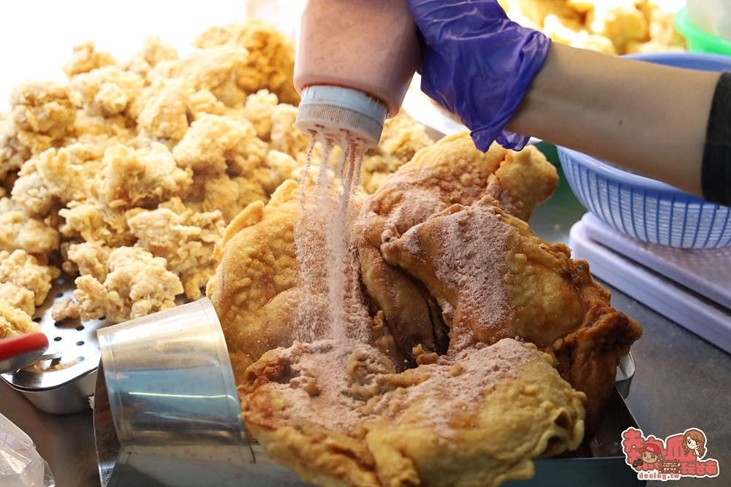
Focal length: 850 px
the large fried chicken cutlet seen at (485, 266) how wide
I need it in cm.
14.8cm

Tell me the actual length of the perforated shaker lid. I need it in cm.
4.9cm

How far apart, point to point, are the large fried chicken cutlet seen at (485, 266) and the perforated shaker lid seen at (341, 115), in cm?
13.2cm

